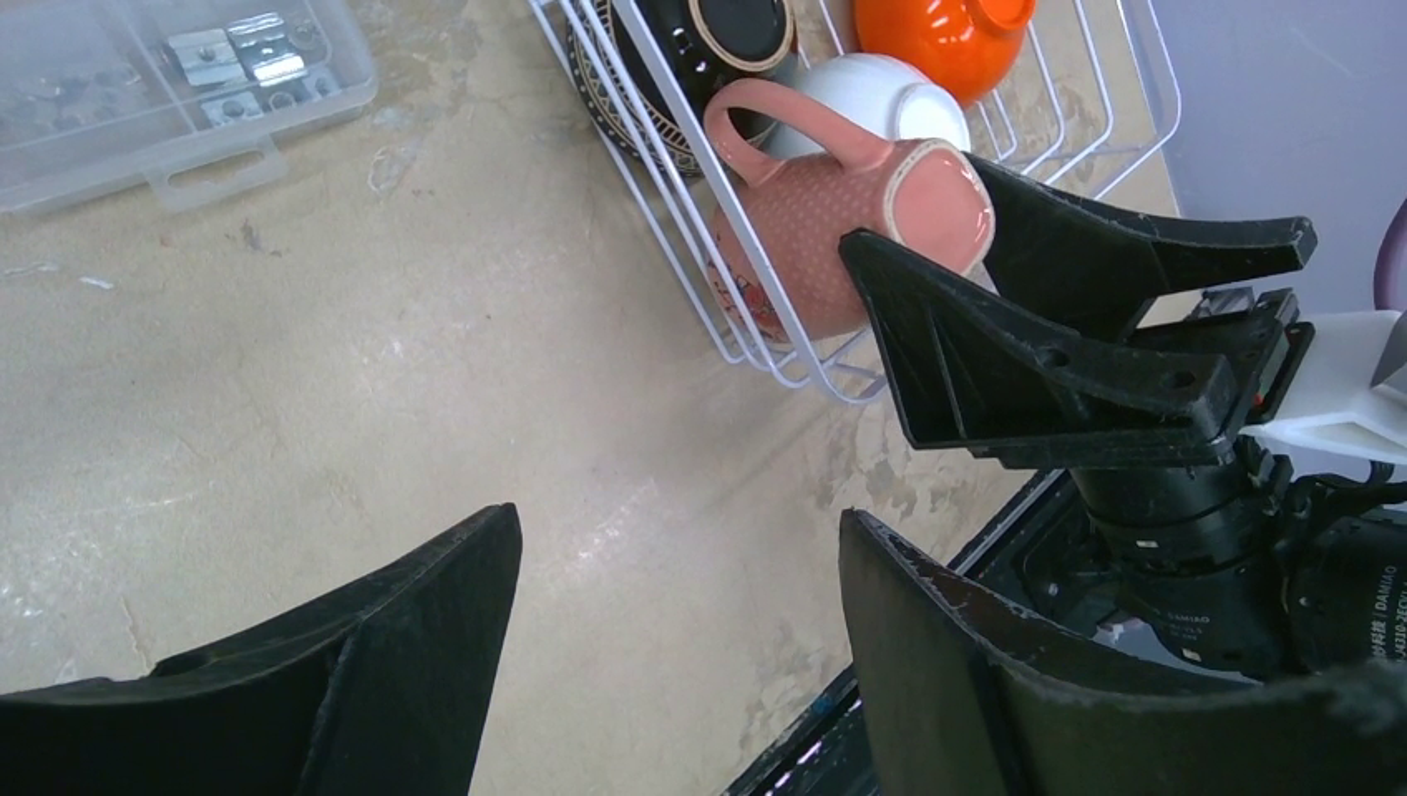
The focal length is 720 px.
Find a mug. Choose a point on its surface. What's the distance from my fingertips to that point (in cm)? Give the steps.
Where the fingertips would meet: at (677, 519), depth ≈ 14.8 cm
Mug: at (901, 189), depth ≈ 24.7 cm
Ahead = object depth − fingertip depth = 24.7 − 14.8 = 9.9 cm
Right of the fingertips ≈ 7.3 cm
Down from the fingertips ≈ -9.8 cm
Total distance = √(ahead² + right² + down²) = √(9.9² + 7.3² + (-9.8)²) = 15.7 cm
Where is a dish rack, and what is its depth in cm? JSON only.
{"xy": [1052, 140], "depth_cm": 53.2}
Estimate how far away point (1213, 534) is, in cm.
23.6
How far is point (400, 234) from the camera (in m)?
0.32
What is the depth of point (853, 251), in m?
0.25
